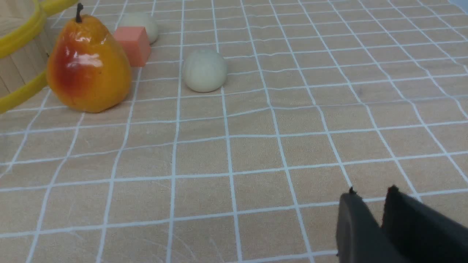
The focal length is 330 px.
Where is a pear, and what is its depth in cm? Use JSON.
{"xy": [87, 65], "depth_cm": 31.0}
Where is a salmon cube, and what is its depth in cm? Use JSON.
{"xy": [132, 45], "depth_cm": 39.2}
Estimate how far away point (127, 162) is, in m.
0.291
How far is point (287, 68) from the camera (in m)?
0.404
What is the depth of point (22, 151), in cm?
31.1
